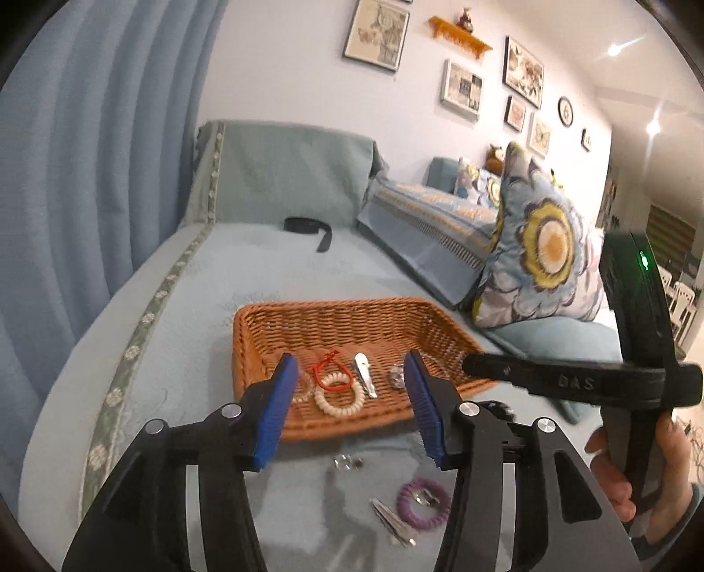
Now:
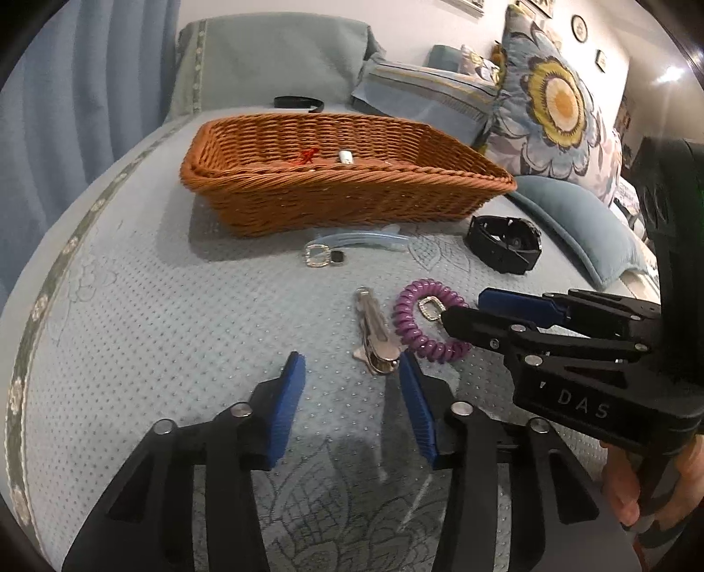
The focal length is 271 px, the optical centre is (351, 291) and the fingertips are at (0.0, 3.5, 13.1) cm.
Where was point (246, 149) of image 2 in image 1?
[273, 335]
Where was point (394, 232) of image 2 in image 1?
[398, 438]
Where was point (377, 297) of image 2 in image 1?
[384, 502]
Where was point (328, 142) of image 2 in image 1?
[344, 328]
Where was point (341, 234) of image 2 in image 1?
[358, 446]
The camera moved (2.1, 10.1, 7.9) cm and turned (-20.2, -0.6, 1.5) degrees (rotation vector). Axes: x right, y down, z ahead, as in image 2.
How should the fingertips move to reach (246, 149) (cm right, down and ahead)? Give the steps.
Same point in image 1: (273, 335)
Lens distortion: too large to triangulate
Estimated depth ~ 26.0 cm
Right of the camera ~ -12.0 cm
Down from the camera ~ -16.0 cm
From the fingertips = (right, down, depth) - fingertips = (-12.0, -16.0, 26.0) - (0.0, 3.5, 13.1) = (-12.0, -19.5, 12.9) cm
If I closed now, would that point be between the fingertips? no
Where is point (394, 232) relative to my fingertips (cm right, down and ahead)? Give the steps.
Same point in image 1: (398, 438)
Lens distortion: too large to triangulate
Estimated depth ~ 20.6 cm
Right of the camera = (x - centre x) * depth / focal length = (394 - 351) * 20.6 / 271 = 3.3 cm
Down from the camera = (y - centre y) * depth / focal length = (232 - 291) * 20.6 / 271 = -4.5 cm
From the fingertips = (right, down, depth) - fingertips = (3.3, -4.5, 20.6) - (0.0, 3.5, 13.1) = (3.3, -8.0, 7.5) cm
If I closed now, would that point be between the fingertips? no
